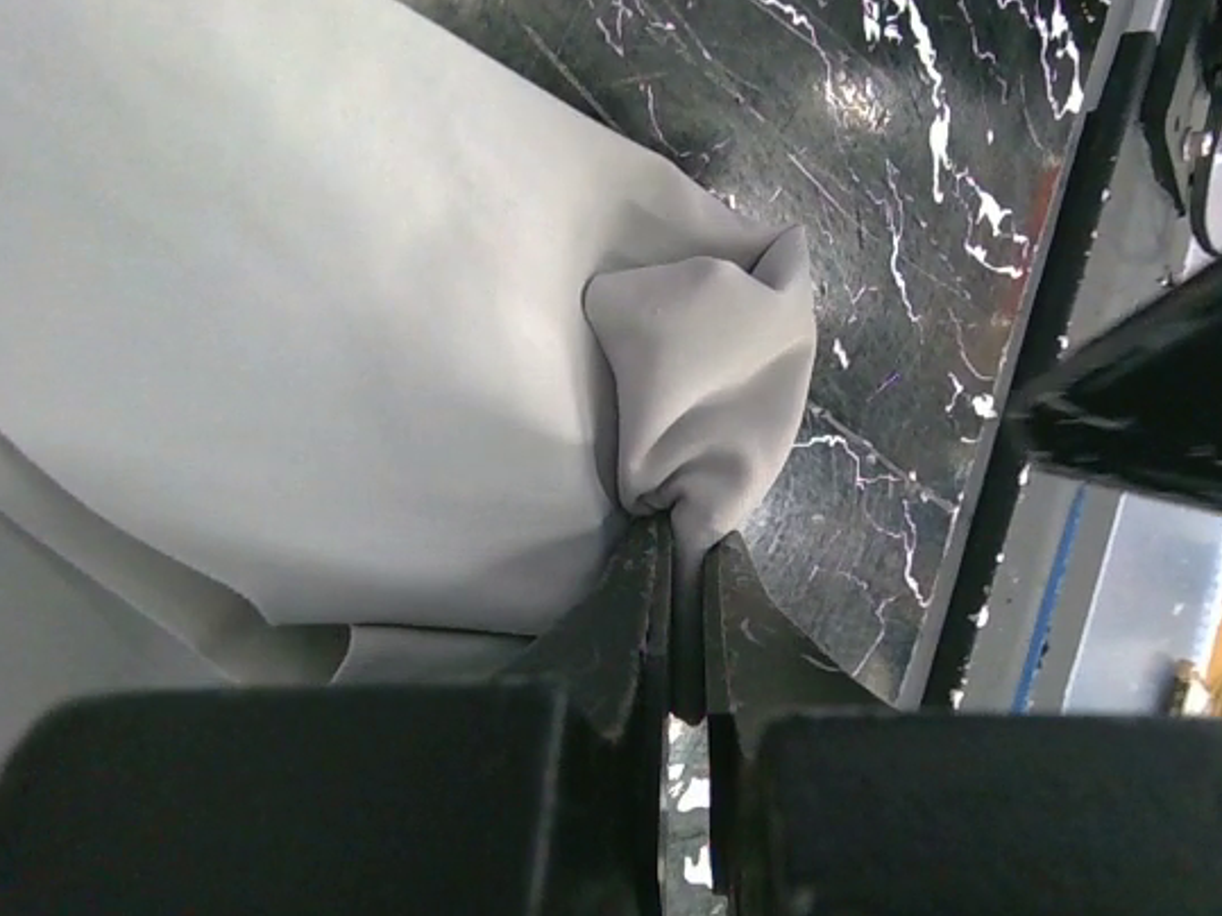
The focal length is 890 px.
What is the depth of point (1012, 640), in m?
0.319
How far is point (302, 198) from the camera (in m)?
0.095
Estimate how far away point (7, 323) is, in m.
0.078
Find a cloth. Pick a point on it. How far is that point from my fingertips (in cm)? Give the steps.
Where the fingertips would meet: at (694, 549), depth ≈ 14.9 cm
Cloth: at (352, 329), depth ≈ 10.3 cm
Ahead = object depth - fingertip depth = 10.3 - 14.9 = -4.6 cm
Right of the fingertips ≈ -3.9 cm
Down from the fingertips ≈ -3.1 cm
Total distance = sqrt(ahead^2 + right^2 + down^2) = sqrt((-4.6)^2 + (-3.9)^2 + (-3.1)^2) = 6.8 cm
